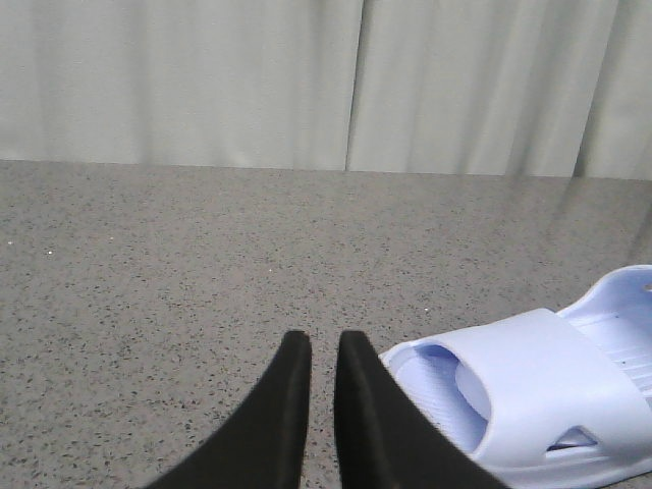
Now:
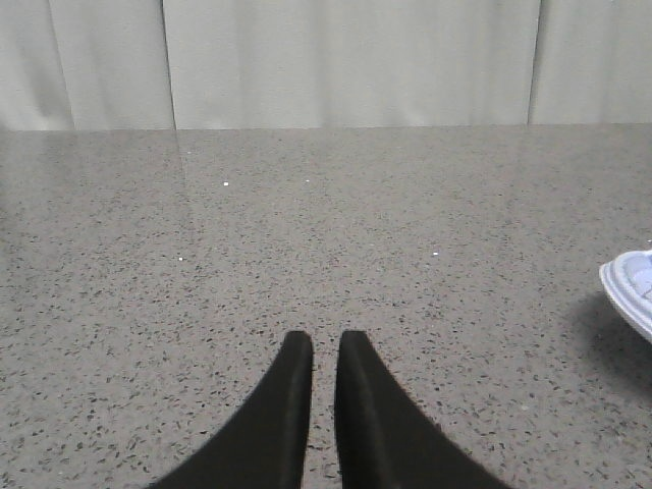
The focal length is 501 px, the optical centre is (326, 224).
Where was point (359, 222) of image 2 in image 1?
[163, 291]
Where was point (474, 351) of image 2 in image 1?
hidden
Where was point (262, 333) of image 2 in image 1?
[25, 454]
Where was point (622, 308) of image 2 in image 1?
hidden
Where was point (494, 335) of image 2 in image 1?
hidden
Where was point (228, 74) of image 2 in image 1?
[26, 100]
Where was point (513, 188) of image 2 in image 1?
[322, 247]
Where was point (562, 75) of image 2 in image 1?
[375, 128]
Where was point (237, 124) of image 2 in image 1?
[38, 155]
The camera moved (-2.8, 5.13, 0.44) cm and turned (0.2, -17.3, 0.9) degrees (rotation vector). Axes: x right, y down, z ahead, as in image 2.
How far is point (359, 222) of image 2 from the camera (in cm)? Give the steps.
In image 1: (163, 291)
Lens distortion: small
With the camera's turn undone = (163, 291) rotated by (-0.2, 17.3, -0.9) degrees = (321, 291)
Parallax in y = 291 - 222 = 69 px
Pixels from centre = 291 - 224 = 67 px
Depth = (focal length × move down - pixels from centre × move ahead) / parallax = (501 × 5.13 - 67 × 0.44) / 69 = (2570.13 - 29.48) / 69 = 2540.65 / 69 = 36.8 cm
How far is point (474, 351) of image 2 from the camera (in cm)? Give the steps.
In image 1: hidden, so can't triangulate
Depth by eye ≈ 24.1 cm
